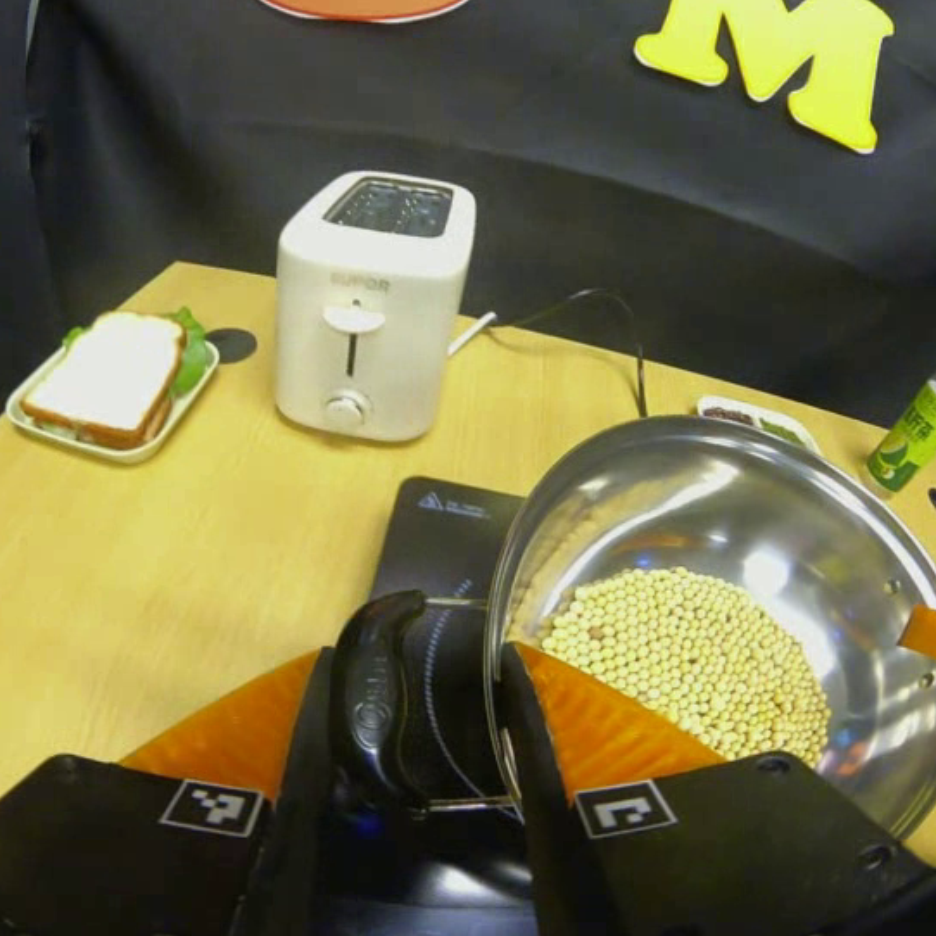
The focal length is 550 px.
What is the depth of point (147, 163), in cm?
52.6
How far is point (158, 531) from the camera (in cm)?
28.7
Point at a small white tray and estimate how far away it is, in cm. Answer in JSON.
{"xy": [30, 425], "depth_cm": 29.8}
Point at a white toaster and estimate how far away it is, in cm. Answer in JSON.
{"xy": [375, 244], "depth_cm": 30.6}
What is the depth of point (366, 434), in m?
0.375
